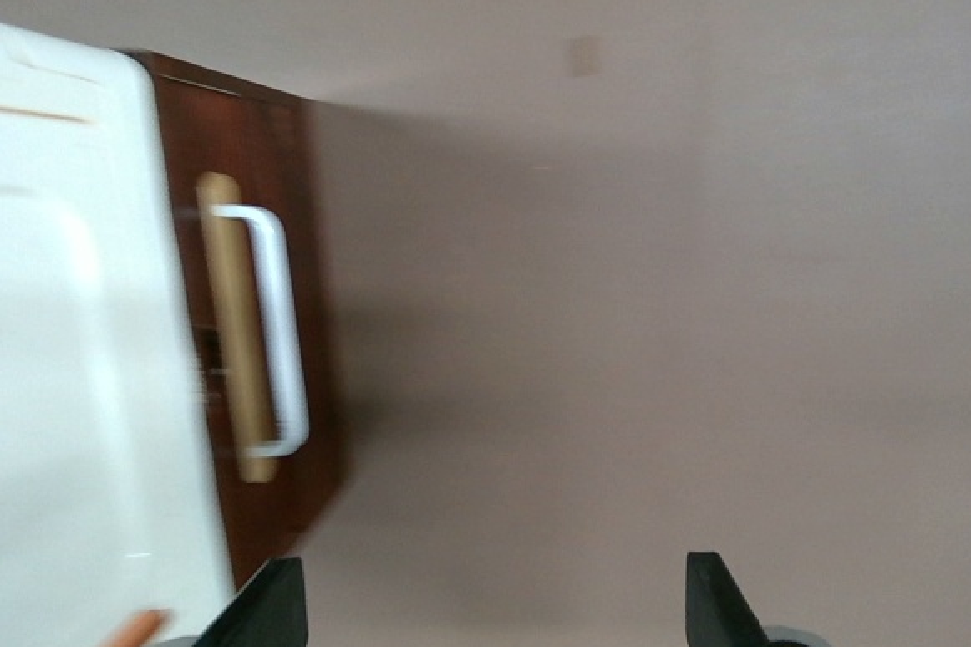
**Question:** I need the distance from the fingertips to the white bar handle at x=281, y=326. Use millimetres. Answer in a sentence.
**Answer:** The white bar handle at x=281, y=326 is located 313 mm from the end effector's fingertips.

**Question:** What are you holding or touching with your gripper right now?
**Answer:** Nothing

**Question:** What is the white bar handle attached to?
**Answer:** The white bar handle is attached to a light wooden strip on a dark brown wooden panel.

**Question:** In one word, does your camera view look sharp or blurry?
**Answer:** Blurry

